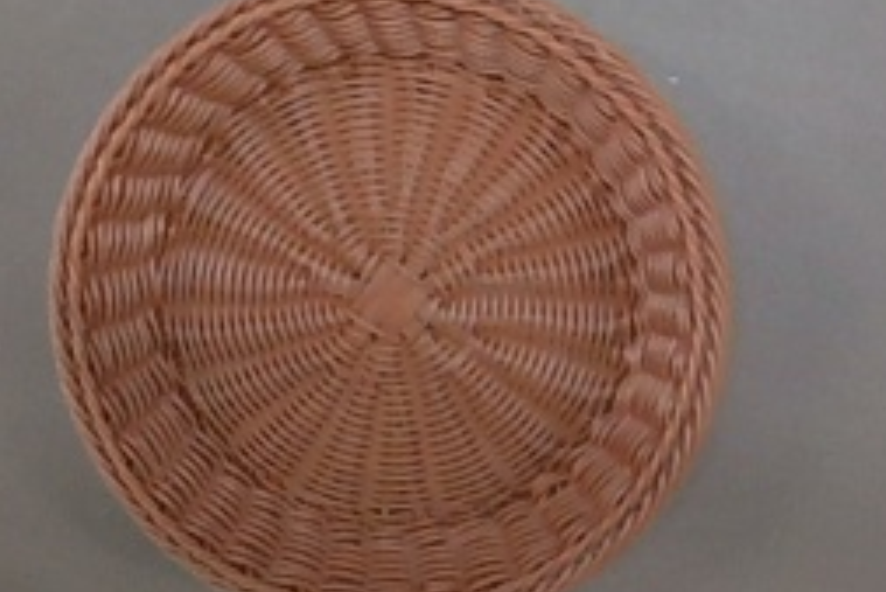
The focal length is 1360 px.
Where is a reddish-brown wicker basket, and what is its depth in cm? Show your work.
Location: (390, 271)
Endpoints: (152, 61), (630, 539)
Size in the image = √((630 − 152)² + (539 − 61)²) = 676 px
Real size ≈ 29.0 cm
Distance from the camera = focal length × real size ÷ size in the image = 1360 × 29.0 ÷ 676 = 58.3 cm
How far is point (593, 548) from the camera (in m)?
0.596
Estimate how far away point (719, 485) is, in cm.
64.5
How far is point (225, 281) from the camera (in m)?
0.629
